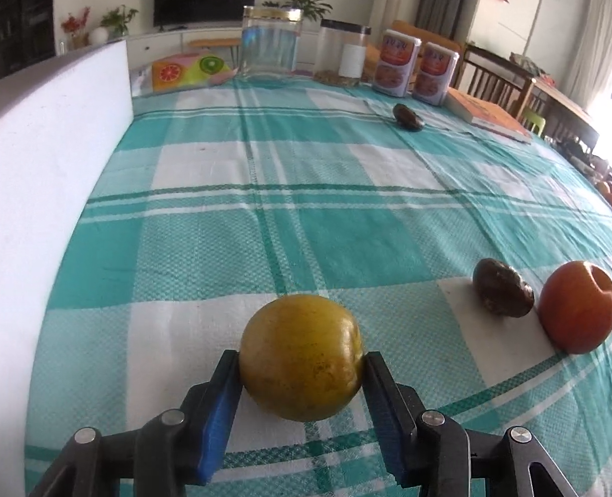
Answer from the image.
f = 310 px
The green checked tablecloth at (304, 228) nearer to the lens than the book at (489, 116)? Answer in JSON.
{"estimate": true}
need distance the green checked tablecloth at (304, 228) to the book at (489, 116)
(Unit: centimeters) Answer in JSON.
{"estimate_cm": 53.7}
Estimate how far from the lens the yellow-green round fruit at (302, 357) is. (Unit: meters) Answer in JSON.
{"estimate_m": 0.092}
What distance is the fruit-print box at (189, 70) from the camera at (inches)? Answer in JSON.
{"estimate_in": 14.3}
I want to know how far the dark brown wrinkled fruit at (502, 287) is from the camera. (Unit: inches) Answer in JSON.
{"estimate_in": 6.0}
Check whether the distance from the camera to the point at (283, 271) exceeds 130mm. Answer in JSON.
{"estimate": true}
